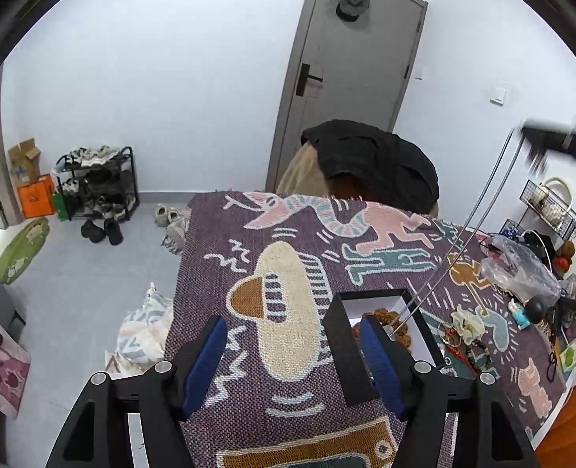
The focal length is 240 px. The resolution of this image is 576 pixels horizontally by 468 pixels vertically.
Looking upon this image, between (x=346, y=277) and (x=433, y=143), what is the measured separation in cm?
138.3

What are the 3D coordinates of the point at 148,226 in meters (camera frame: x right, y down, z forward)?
(-0.972, -0.071, 1.478)

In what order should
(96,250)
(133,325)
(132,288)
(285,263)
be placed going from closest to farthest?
(285,263) → (133,325) → (132,288) → (96,250)

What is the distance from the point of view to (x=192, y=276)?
296 millimetres

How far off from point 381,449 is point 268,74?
1725mm

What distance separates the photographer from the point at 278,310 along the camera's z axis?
0.290 metres

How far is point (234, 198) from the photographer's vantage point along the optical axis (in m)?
0.450

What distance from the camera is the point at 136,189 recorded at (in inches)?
61.74

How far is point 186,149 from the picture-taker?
152.0cm

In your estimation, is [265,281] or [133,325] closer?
[265,281]

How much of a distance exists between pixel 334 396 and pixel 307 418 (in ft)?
0.129

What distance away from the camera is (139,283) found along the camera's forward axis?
43.61 inches

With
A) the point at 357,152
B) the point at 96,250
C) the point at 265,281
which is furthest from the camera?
the point at 96,250

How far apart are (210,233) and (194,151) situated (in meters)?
1.412

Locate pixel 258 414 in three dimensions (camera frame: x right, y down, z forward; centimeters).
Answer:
(-2.9, 17.0, 18.1)

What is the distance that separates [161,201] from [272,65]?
1.288m

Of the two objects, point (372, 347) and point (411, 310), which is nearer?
point (372, 347)

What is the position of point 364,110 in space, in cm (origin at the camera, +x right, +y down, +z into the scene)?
(55.5, -92.6, 155.2)

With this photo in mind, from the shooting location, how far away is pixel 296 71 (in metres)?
1.317

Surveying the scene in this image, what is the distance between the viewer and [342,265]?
383 millimetres

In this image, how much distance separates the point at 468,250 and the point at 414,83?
1484 mm

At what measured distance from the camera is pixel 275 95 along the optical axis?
55.73 inches

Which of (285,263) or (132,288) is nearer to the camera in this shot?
(285,263)
